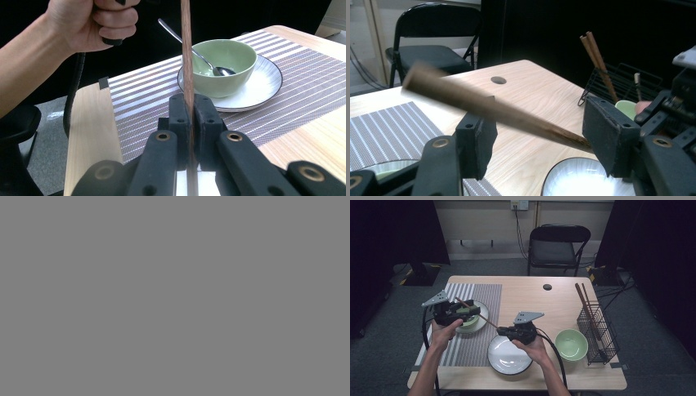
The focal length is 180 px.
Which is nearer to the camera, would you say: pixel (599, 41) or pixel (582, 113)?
pixel (582, 113)
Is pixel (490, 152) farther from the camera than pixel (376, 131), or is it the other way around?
pixel (376, 131)
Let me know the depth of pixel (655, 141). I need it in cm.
approximately 6.4 centimeters
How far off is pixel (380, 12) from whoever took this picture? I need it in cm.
approximately 114.1 centimeters
